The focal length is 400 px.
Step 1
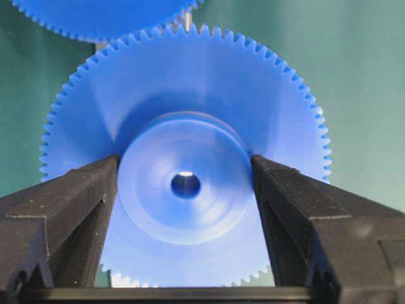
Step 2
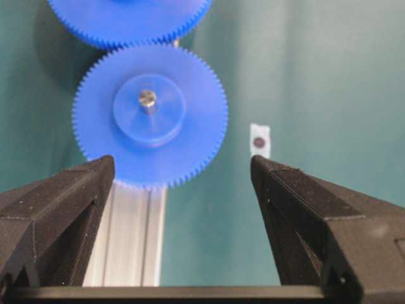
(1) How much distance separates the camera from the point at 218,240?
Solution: About 13.2 inches
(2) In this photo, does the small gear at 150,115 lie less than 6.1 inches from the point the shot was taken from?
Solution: No
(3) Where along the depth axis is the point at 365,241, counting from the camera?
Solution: About 3.6 inches
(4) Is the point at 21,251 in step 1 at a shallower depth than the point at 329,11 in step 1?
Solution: Yes
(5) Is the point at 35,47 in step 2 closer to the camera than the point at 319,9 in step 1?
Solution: No
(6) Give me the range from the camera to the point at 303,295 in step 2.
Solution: About 3.4 inches
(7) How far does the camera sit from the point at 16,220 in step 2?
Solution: About 3.6 inches
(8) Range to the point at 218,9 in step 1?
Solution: About 10.5 inches
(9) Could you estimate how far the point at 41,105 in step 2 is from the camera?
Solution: About 14.5 inches
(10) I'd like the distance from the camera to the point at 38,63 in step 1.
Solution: About 10.9 inches
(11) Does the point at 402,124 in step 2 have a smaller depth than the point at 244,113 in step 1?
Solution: No
